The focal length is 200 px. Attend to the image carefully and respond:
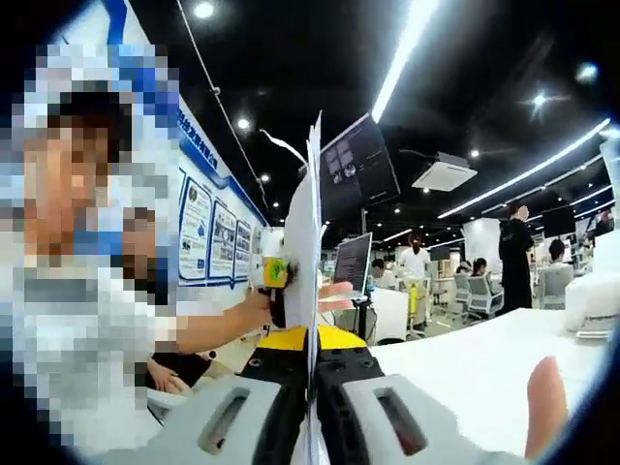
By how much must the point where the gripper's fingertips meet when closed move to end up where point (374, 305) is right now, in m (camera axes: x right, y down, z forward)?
(0.640, 0.669, 1.806)

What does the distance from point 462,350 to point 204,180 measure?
2857mm

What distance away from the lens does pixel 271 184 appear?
4.261m

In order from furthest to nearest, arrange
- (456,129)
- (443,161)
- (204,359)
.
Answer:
1. (443,161)
2. (456,129)
3. (204,359)

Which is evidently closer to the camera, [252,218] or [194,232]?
[194,232]

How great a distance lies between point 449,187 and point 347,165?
10.751ft

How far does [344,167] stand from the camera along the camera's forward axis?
0.855m

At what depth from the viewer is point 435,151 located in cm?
262.8

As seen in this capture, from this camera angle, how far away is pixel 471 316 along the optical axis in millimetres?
2534

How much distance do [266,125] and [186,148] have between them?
1232 millimetres

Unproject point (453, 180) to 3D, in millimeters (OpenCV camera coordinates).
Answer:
(2437, -930, 2761)

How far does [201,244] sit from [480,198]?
541.2cm

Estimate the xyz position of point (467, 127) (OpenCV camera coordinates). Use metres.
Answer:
(2.216, -1.528, 1.934)

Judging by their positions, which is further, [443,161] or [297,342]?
[443,161]

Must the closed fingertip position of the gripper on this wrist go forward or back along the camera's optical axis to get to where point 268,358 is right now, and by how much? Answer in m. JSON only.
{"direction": "back", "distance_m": 0.054}

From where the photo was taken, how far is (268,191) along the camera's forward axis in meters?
4.554

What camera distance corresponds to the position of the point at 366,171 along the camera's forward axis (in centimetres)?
75.7

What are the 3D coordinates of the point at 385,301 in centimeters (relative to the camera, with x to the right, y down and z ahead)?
(75.8, 68.2, 191.1)

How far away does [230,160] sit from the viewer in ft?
10.786

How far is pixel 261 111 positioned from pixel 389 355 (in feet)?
9.375

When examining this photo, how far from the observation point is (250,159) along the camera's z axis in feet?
11.082

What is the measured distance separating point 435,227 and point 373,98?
13.821ft

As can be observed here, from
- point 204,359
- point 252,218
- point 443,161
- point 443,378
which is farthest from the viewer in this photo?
point 252,218

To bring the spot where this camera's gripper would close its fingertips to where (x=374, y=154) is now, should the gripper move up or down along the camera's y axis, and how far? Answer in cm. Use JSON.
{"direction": "up", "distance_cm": 36.4}

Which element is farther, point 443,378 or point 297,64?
point 297,64

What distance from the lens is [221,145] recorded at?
287.4 centimetres

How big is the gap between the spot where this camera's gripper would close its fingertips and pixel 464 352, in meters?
0.555
